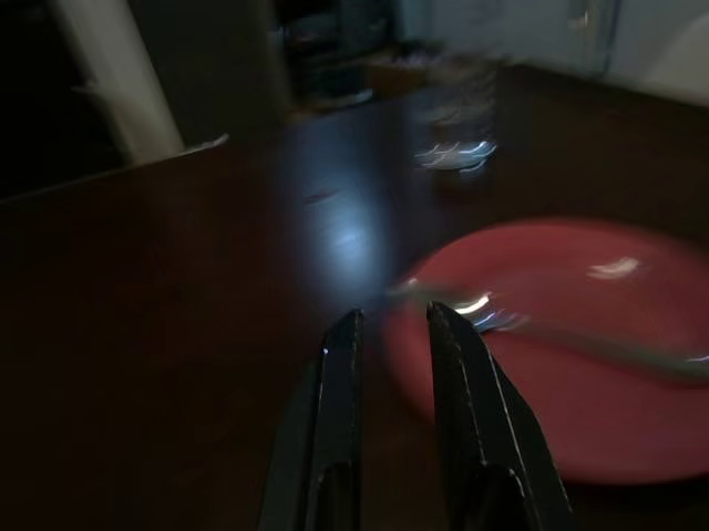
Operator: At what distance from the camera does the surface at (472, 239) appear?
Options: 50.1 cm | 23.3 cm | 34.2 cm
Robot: 34.2 cm
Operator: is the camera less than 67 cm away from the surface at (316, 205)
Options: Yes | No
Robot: Yes
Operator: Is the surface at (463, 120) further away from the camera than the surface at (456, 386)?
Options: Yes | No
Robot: Yes
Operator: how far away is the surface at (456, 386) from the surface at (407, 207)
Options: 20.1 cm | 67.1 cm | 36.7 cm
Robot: 36.7 cm
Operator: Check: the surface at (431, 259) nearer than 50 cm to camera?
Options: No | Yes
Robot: Yes
